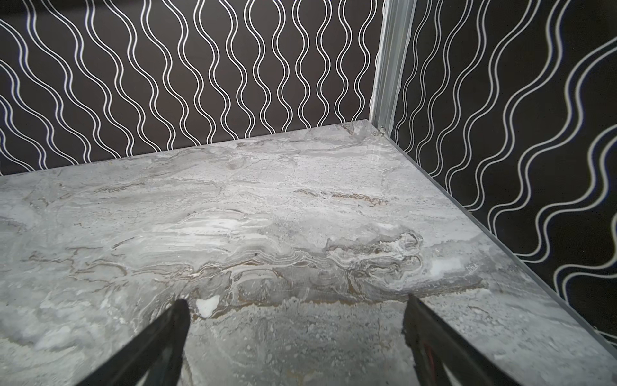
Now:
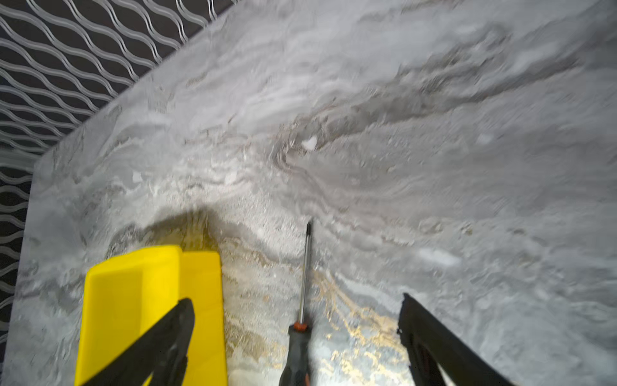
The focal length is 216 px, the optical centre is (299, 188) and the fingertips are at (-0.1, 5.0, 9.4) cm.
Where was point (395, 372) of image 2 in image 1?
out of view
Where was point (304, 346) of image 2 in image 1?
out of view
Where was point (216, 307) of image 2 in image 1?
out of view
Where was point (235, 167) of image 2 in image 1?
[76, 317]
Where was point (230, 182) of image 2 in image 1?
[48, 346]
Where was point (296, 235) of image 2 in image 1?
out of view
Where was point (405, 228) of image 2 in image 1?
out of view
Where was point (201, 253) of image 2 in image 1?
out of view
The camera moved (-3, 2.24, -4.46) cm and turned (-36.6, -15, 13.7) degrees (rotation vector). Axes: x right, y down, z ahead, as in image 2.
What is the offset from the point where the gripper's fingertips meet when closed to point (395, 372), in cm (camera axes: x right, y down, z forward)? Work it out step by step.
Same point in image 1: out of view, so can't triangulate
Estimated depth ~ 20.0 cm
Right of the camera ~ 8.9 cm
Down from the camera ~ 16.0 cm
From the fingertips = (right, down, depth) - fingertips = (8.9, 16.0, 20.0) - (-0.1, 5.0, 9.4) = (9.0, 11.0, 10.6) cm
Between the fingers? no
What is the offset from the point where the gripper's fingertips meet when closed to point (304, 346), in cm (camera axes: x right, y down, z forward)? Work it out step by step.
Same point in image 1: out of view, so can't triangulate
Estimated depth ~ 22.0 cm
Right of the camera ~ 0.5 cm
Down from the camera ~ 15.1 cm
From the fingertips = (right, down, depth) - fingertips = (0.5, 15.1, 22.0) - (-0.1, 5.0, 9.4) = (0.6, 10.1, 12.6) cm
Between the fingers? no
